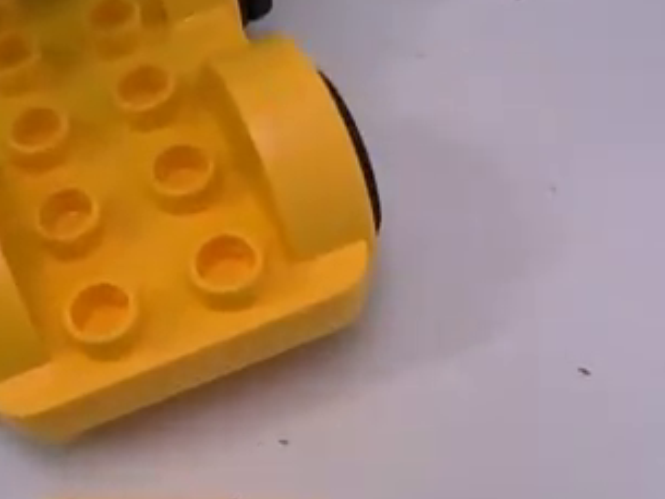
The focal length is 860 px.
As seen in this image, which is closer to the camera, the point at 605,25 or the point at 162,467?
the point at 162,467

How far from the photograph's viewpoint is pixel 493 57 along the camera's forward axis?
0.159m

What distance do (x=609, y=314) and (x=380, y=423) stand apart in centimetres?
3.7

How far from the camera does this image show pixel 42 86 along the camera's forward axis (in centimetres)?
12.4

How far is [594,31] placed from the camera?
6.39 inches

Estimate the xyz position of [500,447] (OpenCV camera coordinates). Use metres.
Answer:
(0.022, 0.027, 0.117)

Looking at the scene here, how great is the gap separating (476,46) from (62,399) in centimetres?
10.0

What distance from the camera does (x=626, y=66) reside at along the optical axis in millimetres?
157

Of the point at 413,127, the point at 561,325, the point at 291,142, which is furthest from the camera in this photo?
the point at 413,127

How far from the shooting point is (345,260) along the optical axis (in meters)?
0.109

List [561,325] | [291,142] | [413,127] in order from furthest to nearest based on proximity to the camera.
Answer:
[413,127], [561,325], [291,142]

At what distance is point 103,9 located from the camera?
130 millimetres

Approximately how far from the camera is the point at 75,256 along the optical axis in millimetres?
107

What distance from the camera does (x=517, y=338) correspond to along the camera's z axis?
0.127 m

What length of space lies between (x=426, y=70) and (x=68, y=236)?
7.8 centimetres

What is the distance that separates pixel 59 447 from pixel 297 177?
0.168 feet

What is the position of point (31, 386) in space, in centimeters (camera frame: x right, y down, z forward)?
(-3.6, 1.7, 9.9)

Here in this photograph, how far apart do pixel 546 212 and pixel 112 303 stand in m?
0.070

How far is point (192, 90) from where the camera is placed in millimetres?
121

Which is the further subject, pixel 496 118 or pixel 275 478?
pixel 496 118

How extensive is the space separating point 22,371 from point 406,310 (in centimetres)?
5.7

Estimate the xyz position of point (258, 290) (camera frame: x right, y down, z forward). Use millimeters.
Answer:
(-9, 5, 105)
